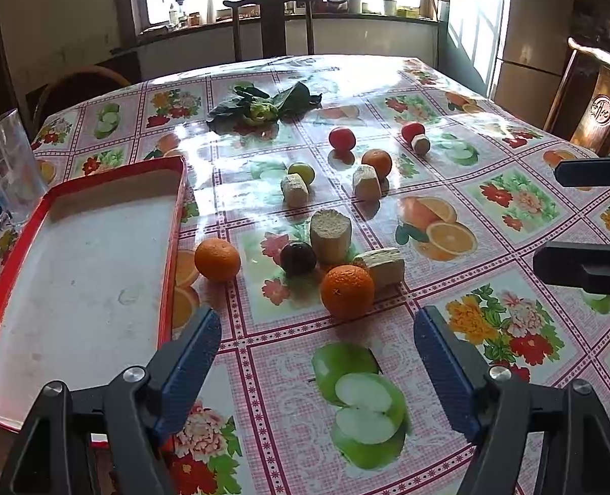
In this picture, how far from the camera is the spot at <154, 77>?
53.2 inches
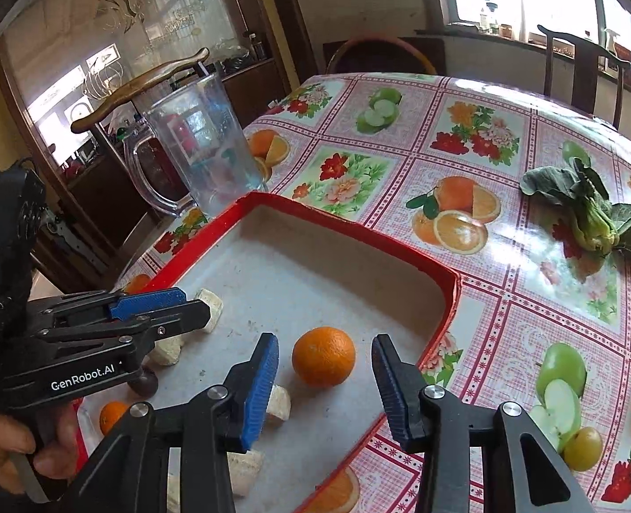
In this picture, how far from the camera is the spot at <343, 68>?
56.4 inches
